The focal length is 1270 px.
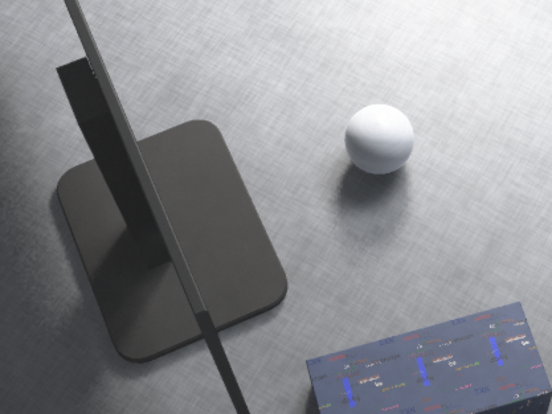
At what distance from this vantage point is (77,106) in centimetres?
96.8

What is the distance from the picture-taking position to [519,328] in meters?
1.081

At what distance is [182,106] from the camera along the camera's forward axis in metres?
1.291

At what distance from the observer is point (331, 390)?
42.32 inches

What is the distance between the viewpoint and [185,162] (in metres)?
1.249

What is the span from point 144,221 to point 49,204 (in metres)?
0.171

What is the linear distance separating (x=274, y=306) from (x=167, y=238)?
0.426 m

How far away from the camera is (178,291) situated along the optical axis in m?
1.188

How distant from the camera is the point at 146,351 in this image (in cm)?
116.4

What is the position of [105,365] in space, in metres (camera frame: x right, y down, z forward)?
(-0.155, 0.145, 1.173)

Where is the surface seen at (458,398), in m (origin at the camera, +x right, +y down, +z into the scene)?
(0.153, 0.161, 1.059)

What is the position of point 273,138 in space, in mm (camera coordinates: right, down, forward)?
(-3, -68, 1263)

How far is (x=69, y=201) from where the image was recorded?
1243 mm

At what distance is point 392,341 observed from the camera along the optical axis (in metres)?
1.089
